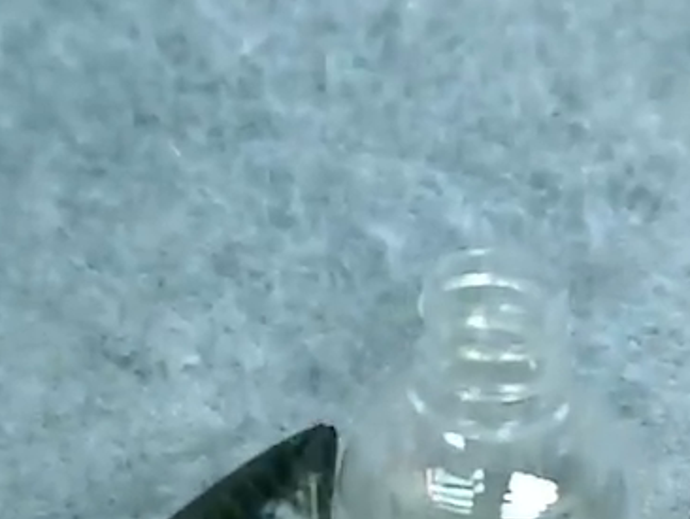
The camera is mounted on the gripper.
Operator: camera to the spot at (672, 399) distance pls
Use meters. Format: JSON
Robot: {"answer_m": 0.131}
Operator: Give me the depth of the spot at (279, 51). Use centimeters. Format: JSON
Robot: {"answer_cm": 11.8}
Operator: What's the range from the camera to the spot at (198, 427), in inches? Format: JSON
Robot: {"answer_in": 5.8}
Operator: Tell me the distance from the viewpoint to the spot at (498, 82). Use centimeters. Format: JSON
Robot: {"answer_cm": 11.5}
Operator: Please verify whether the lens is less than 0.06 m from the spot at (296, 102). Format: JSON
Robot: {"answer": false}
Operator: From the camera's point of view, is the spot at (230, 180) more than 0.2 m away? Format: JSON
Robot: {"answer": false}
